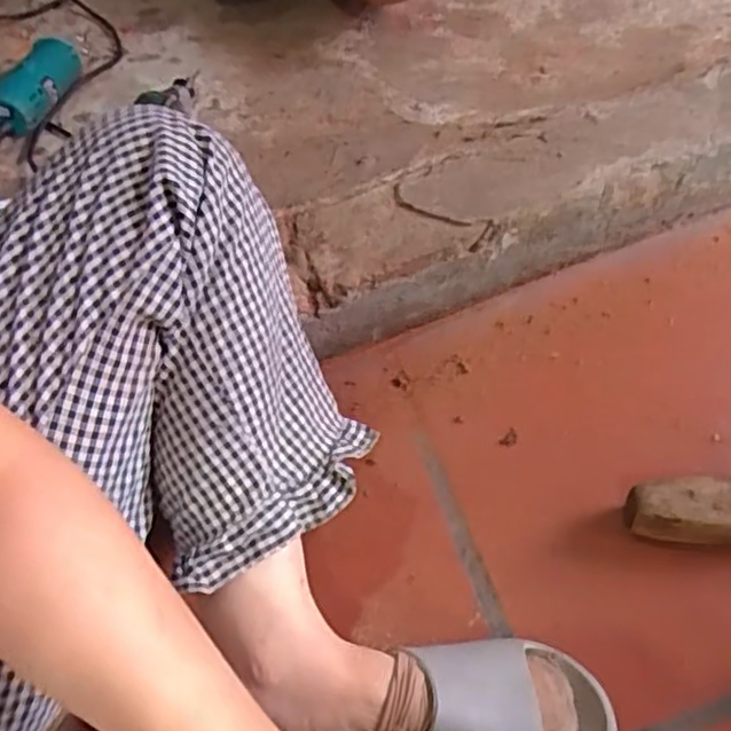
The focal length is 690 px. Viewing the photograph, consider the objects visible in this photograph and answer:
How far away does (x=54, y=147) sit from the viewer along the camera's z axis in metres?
0.790

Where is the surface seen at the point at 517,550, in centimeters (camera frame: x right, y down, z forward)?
(12.4, 15.0, 56.2)

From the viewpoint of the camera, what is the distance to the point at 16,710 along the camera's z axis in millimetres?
409

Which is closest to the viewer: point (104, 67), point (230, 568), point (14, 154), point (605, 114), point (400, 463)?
point (230, 568)

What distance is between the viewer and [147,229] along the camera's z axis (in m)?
0.406

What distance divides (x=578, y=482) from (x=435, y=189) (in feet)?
0.974

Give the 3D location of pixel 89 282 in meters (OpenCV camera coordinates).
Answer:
(-0.154, -0.047, 0.403)

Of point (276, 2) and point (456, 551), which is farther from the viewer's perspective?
point (276, 2)

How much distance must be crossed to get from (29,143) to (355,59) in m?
0.384

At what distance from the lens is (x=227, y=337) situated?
43.7cm

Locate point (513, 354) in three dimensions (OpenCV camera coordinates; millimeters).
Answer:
(144, -11, 663)

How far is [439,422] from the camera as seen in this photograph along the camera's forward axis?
634 mm

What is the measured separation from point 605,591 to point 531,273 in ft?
1.042

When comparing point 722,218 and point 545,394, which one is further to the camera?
point 722,218

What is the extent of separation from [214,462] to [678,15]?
87.6 centimetres

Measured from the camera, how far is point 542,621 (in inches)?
21.03

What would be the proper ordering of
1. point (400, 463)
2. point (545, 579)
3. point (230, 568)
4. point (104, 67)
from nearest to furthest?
point (230, 568) < point (545, 579) < point (400, 463) < point (104, 67)

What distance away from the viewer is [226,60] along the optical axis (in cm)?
88.3

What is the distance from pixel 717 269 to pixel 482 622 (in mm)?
434

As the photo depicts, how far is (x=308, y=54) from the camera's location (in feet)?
2.882

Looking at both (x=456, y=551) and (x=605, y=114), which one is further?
(x=605, y=114)

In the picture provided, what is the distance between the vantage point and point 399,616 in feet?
1.780

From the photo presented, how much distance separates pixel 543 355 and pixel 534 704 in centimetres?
31.7
